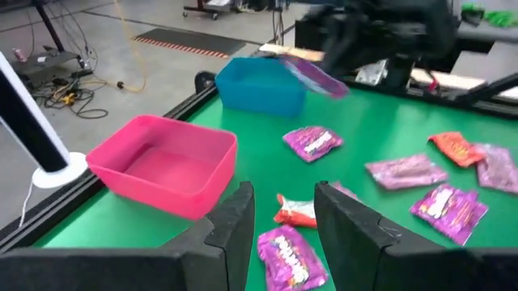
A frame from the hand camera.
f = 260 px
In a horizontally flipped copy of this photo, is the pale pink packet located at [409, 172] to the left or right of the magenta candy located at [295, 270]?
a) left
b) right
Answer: a
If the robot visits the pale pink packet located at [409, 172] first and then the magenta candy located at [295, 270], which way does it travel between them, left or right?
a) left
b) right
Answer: a
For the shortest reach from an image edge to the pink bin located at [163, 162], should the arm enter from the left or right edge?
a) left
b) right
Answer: a
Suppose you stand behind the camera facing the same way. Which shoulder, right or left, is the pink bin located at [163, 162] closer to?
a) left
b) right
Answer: a
